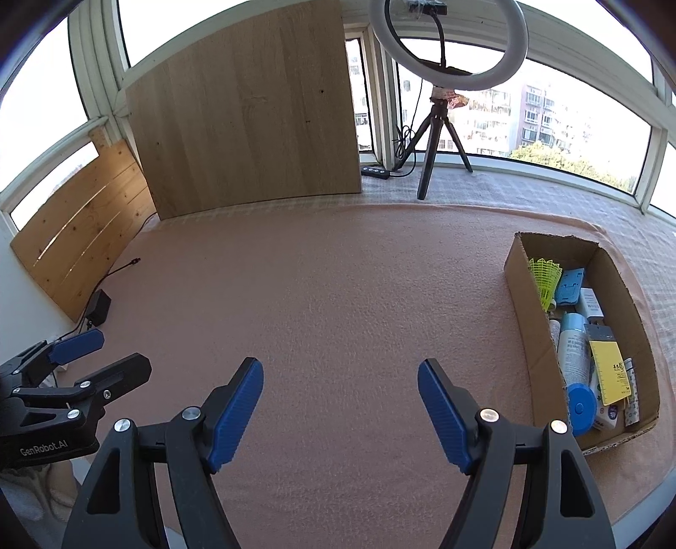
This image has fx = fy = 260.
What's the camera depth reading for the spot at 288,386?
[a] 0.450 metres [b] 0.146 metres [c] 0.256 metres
c
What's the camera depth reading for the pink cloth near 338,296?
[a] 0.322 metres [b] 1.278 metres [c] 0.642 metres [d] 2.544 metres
a
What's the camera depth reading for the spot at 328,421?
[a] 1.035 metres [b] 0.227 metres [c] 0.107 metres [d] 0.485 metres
b
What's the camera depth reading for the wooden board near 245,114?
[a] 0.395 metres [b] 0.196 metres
a
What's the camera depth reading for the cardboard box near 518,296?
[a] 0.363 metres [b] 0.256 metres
b
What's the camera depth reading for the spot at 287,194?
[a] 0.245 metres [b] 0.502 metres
b
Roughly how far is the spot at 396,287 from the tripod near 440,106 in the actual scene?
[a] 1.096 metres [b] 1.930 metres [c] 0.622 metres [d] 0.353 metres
d
